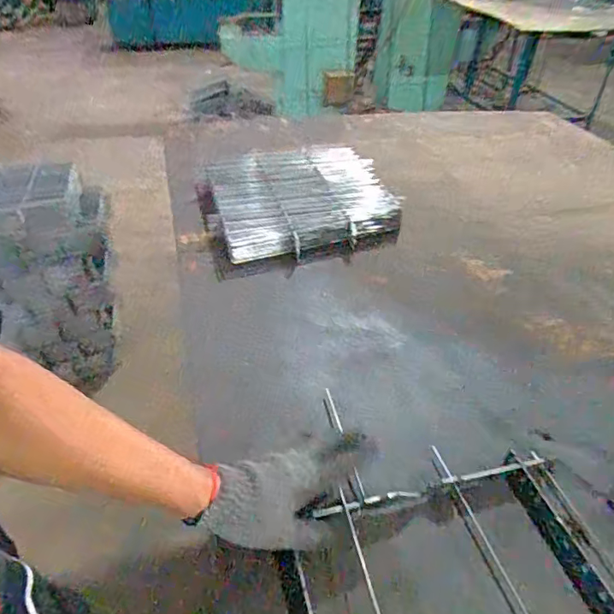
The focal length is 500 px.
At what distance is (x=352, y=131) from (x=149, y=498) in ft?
3.402

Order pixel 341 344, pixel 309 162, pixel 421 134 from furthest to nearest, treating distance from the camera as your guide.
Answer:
pixel 421 134
pixel 309 162
pixel 341 344

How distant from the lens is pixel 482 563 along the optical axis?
0.499m

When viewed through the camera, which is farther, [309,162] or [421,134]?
[421,134]

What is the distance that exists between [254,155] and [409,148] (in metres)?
0.403

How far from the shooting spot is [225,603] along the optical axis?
44.4 centimetres

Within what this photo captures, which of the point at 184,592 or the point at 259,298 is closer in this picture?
the point at 184,592

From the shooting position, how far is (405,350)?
2.416 feet

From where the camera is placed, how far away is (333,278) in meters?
0.885

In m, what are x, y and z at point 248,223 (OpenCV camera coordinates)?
(-0.108, -0.154, 0.924)

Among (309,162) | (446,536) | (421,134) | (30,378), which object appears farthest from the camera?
(421,134)

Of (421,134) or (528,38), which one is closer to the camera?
(528,38)

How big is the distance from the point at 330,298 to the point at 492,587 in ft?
1.585

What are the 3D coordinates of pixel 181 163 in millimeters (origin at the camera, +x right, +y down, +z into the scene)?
(-276, -315, 1102)

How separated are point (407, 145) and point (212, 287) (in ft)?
2.184

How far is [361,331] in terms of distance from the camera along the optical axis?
0.771 meters

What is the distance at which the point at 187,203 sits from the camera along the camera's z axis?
1.079m

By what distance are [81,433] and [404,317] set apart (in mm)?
531

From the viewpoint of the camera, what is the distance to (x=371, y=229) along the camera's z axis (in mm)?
977

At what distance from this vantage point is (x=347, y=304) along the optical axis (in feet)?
2.747

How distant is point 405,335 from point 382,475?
0.269 m

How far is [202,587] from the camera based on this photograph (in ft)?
1.467

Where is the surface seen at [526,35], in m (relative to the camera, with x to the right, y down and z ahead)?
(0.186, -0.230, 0.425)
